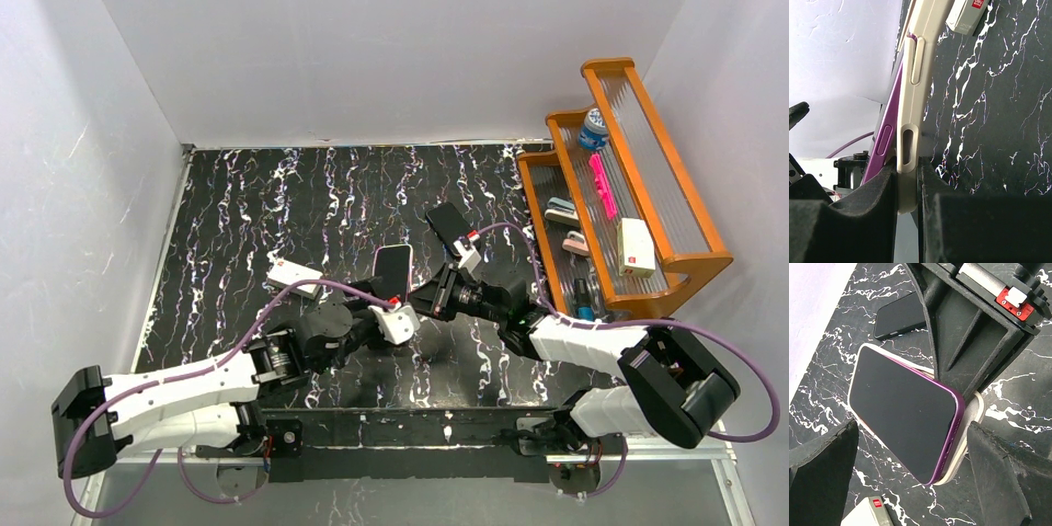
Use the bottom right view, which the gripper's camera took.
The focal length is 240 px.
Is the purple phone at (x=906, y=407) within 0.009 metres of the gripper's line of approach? no
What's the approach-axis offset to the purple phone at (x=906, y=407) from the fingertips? Close to 29 millimetres.
